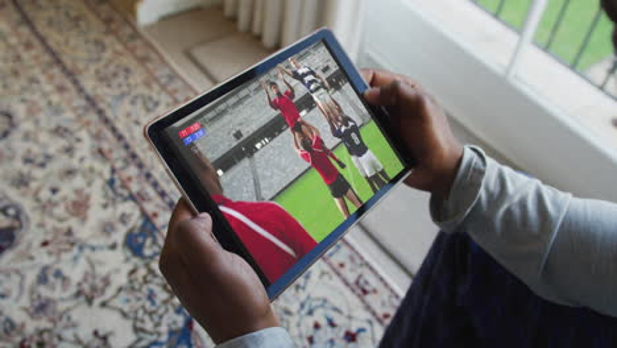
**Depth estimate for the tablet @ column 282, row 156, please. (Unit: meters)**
Maybe 0.701 m.

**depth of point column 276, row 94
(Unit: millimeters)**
Maybe 707 mm.

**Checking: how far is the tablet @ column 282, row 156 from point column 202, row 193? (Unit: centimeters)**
10.2 cm

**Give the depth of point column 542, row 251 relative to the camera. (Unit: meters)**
Roughly 0.679 m from the viewpoint.

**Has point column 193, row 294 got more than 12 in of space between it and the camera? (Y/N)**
Y

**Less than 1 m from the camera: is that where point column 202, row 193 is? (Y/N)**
Y

